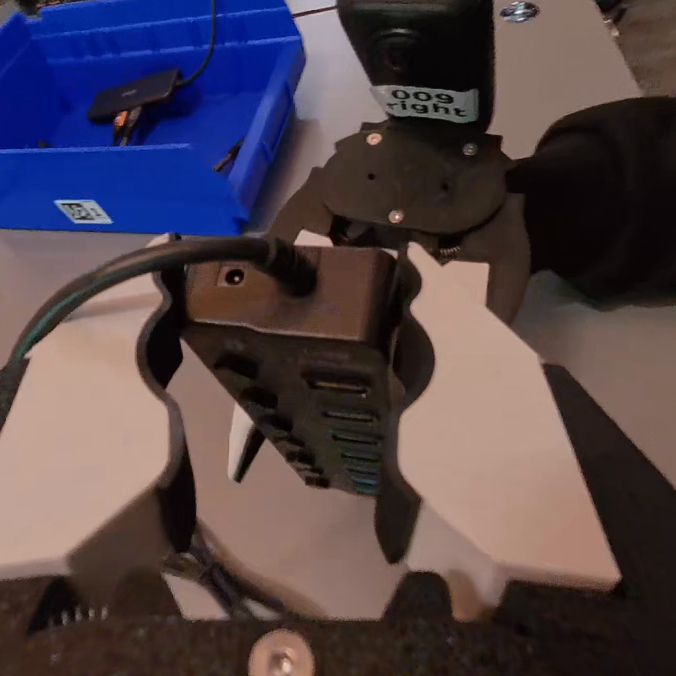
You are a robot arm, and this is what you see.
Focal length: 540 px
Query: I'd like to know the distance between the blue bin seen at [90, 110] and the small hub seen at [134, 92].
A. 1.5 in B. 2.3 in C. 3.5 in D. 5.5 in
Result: B
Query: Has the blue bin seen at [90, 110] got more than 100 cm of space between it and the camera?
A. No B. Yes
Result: A
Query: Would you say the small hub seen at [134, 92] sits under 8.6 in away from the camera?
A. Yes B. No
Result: B
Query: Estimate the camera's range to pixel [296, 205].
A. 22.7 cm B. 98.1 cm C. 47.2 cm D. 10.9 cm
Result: A
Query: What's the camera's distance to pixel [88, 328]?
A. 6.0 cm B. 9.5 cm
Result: B
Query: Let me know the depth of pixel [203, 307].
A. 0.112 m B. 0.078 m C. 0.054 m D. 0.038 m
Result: A
